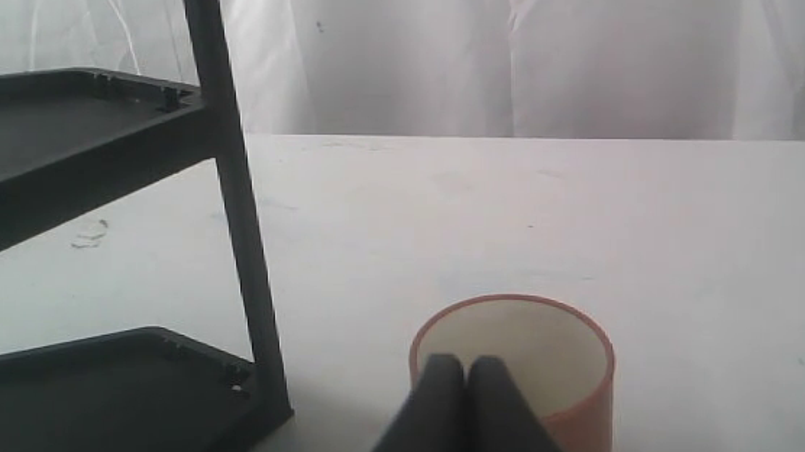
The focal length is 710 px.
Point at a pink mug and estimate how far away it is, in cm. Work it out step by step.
Location: (555, 367)
Edge pixels: (439, 312), (612, 413)
Apparent size = √((612 - 439)² + (413 - 312)²) = 200 px
Real size ≈ 8.6 cm
Depth = focal length × real size / apparent size = 710 × 8.6 / 200 = 30.5 cm
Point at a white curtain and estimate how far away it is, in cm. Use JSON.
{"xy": [548, 21], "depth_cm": 76.7}
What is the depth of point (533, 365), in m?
0.333
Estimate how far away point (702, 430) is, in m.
0.390
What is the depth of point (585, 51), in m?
0.777
